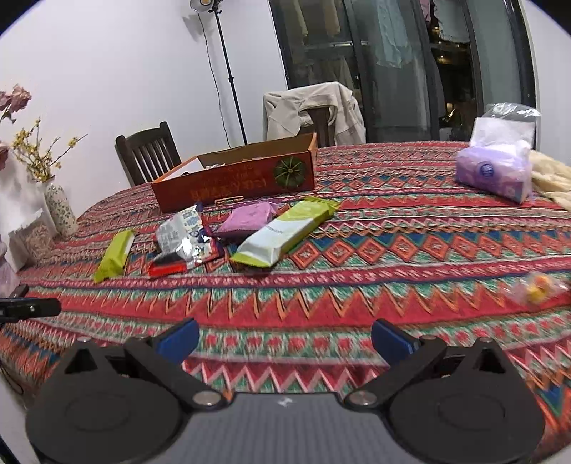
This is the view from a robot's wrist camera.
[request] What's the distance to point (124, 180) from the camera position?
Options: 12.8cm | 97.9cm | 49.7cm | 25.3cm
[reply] 97.9cm
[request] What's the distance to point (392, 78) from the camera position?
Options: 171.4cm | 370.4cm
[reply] 171.4cm
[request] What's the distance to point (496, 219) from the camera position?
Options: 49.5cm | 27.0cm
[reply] 27.0cm
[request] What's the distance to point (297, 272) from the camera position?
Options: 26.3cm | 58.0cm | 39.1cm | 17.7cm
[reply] 26.3cm
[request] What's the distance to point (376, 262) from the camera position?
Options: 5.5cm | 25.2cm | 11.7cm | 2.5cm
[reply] 25.2cm
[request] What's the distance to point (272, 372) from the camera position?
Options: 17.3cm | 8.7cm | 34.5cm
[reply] 17.3cm
